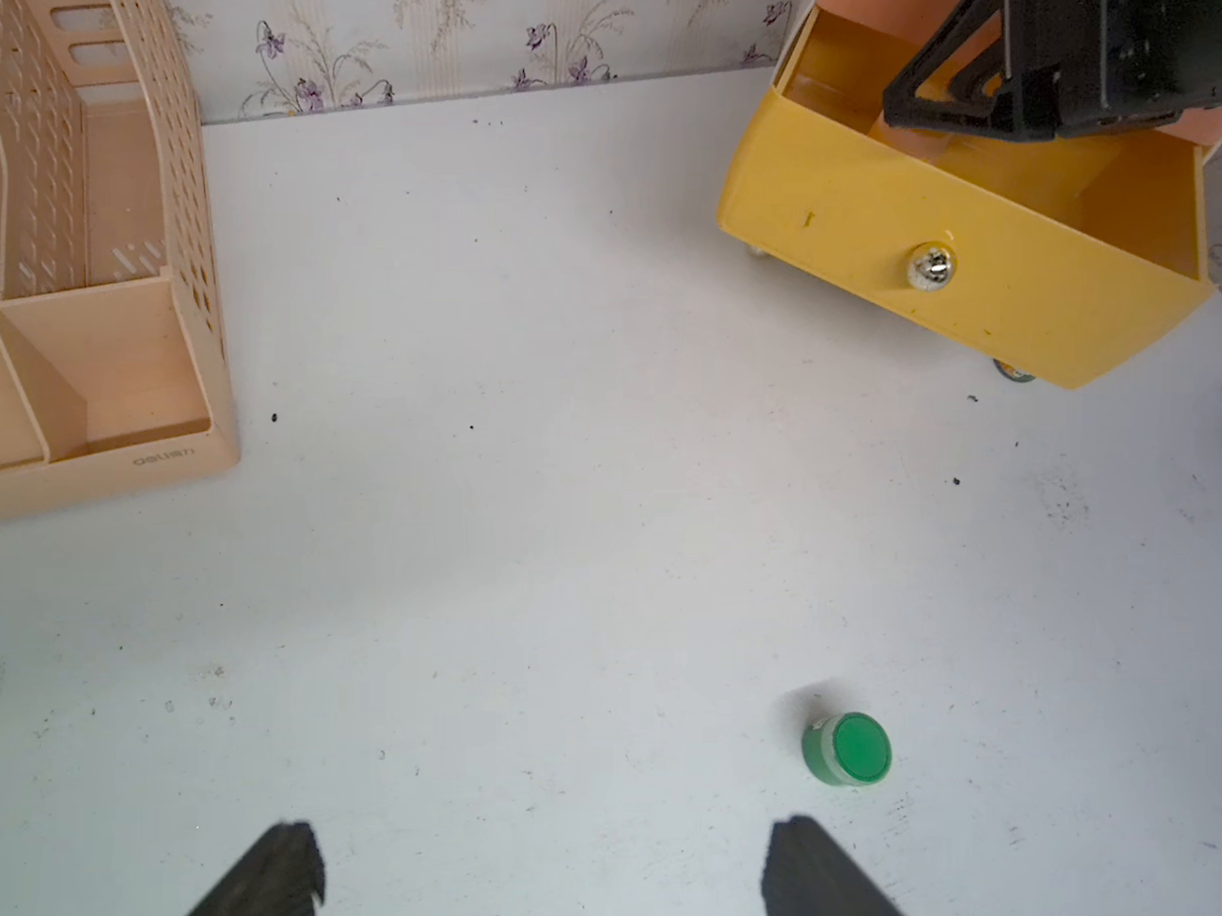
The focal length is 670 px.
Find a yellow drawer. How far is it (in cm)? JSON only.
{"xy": [1051, 264], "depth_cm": 32.2}
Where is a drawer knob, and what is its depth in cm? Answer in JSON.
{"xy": [932, 260], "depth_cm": 33.8}
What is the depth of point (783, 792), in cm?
36.4
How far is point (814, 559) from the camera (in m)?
0.422
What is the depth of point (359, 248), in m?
0.483
